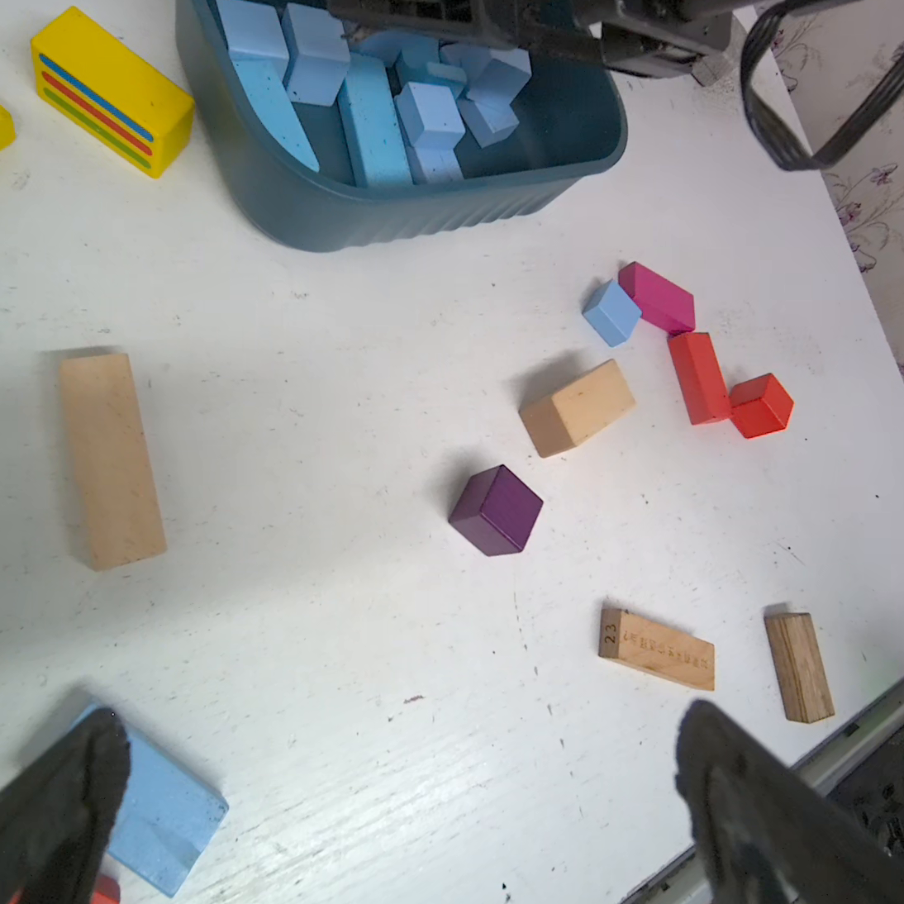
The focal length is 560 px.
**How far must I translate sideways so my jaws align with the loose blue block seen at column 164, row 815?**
Around 8.1 centimeters to the left.

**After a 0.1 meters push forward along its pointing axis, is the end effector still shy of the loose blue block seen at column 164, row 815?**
no

